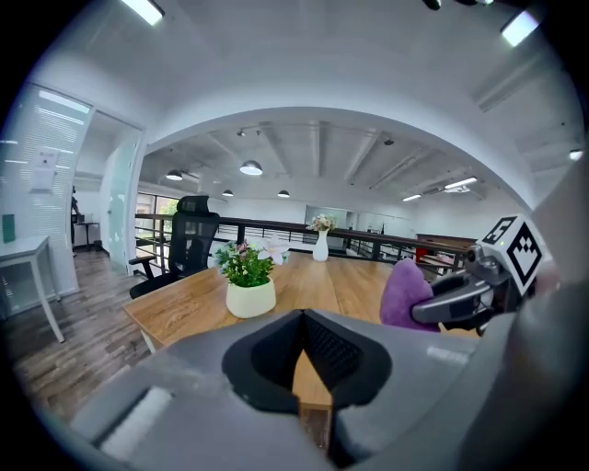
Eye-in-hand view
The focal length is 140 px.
the depth at point (373, 118)? A rough figure will do. Answer: 39 in.
Report the depth value at point (183, 203). A rough figure will do. Answer: 39 in.
how far between point (183, 203) and point (385, 315)
A rough figure will do. Answer: 57 in.
Is point (385, 315) further away from the camera than point (226, 250)? (yes/no) Answer: No.
